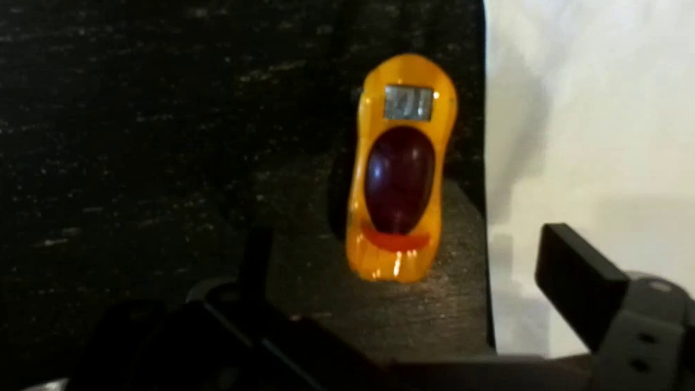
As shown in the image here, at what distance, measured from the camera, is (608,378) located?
85 mm

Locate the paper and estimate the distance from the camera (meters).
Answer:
(624, 91), 0.176 meters

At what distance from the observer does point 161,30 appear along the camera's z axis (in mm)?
156

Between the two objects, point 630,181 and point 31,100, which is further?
point 630,181

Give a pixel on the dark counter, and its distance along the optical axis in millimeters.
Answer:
(72, 140), 164 millimeters

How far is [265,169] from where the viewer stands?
0.568 ft

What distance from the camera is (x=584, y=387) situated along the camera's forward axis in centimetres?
8.2

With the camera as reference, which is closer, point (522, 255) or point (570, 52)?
point (570, 52)

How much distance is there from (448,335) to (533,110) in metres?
0.089

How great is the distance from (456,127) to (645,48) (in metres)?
0.065

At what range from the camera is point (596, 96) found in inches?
6.93

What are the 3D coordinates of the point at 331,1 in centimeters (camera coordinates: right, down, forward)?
(-0.5, -6.1, 15.9)

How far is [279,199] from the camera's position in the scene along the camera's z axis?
0.579ft

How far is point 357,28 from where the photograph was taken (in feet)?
0.532

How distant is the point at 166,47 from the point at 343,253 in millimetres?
92

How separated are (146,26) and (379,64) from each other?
75mm

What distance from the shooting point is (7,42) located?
153 millimetres

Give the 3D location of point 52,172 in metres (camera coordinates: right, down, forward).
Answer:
(-0.099, -0.008, 0.166)
